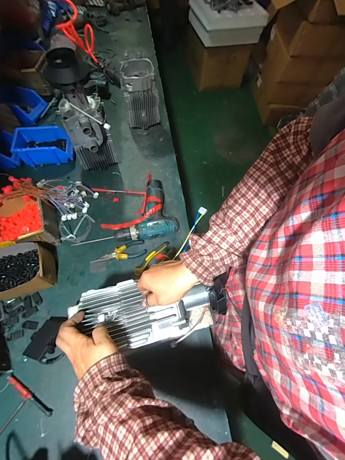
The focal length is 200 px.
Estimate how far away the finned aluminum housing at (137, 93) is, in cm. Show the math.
Edges: (134, 58), (145, 129)
Real size across the line of sight ≈ 27.3 cm
Apparent size = √((145 − 134)² + (129 − 58)²) = 72 px
Depth = focal length × real size / apparent size = 200 × 27.3 / 72 = 75.8 cm
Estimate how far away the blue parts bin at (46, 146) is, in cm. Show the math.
Edges: (10, 149), (73, 146)
Real size across the line of sight ≈ 22.3 cm
Apparent size = √((73 − 10)² + (149 − 146)²) = 63 px
Depth = focal length × real size / apparent size = 200 × 22.3 / 63 = 70.8 cm
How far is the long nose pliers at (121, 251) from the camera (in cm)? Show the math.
Edges: (91, 261), (145, 253)
Real size across the line of sight ≈ 16.0 cm
Apparent size = √((145 − 91)² + (261 − 253)²) = 55 px
Depth = focal length × real size / apparent size = 200 × 16.0 / 55 = 58.2 cm
